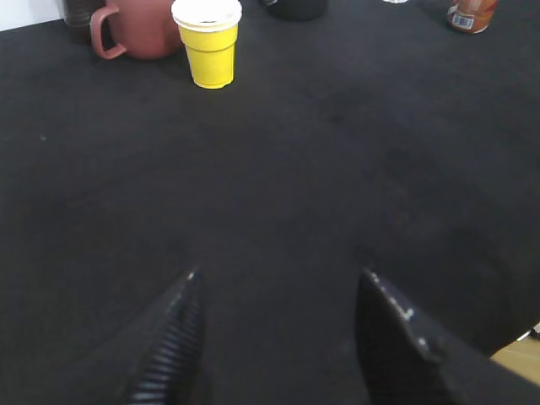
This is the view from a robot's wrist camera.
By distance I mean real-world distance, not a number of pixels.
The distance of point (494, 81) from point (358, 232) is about 0.292 m.
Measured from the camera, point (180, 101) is 0.456 m away.
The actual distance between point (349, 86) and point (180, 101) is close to 0.194 m.
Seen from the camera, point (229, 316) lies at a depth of 0.293 m.
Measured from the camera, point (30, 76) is 0.479 m away.
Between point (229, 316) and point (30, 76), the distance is 0.377 m.
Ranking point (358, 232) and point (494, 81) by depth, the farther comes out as point (494, 81).
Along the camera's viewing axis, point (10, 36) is 0.535 m out.
